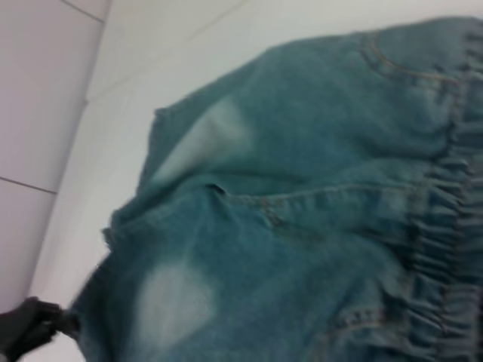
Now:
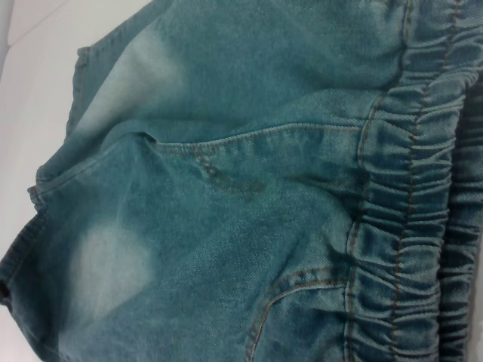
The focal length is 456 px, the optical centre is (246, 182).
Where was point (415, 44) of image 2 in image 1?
[463, 124]
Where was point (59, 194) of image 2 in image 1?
[131, 236]
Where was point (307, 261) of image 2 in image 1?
[362, 303]
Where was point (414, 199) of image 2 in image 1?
[460, 253]
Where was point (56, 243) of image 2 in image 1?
[123, 280]
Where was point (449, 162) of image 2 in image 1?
out of view
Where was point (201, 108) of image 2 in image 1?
[267, 167]
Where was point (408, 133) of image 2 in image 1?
[456, 197]
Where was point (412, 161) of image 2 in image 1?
[458, 221]
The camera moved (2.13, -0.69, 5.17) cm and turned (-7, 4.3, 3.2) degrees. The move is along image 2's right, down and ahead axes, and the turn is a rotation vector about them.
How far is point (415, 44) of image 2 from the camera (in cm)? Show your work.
Match in image 1: (463, 124)
Lens distortion: small
With the camera's turn undone = (463, 124) rotated by (7, -4.3, -3.2) degrees = (422, 58)
Shift in y = 58 - 44 = 14 px
Pixels from centre = 58 - 182 = -124 px
Depth = (focal length * move down - pixels from centre * move ahead) / shift = (456 * (-0.69) - (-124) * 5.17) / 14 = (-314.64 - (-641.08)) / 14 = 326.44 / 14 = 23.3 cm
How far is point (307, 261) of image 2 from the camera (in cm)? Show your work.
Match in image 1: (362, 303)
Lens distortion: small
With the camera's turn undone = (362, 303) rotated by (7, -4.3, -3.2) degrees = (329, 238)
Shift in y = 238 - 261 = -23 px
Pixels from centre = 238 - 182 = 56 px
Depth = (focal length * move down - pixels from centre * move ahead) / shift = (456 * (-0.69) - 56 * 5.17) / (-23) = (-314.64 - 289.52) / (-23) = -604.16 / (-23) = 26.3 cm
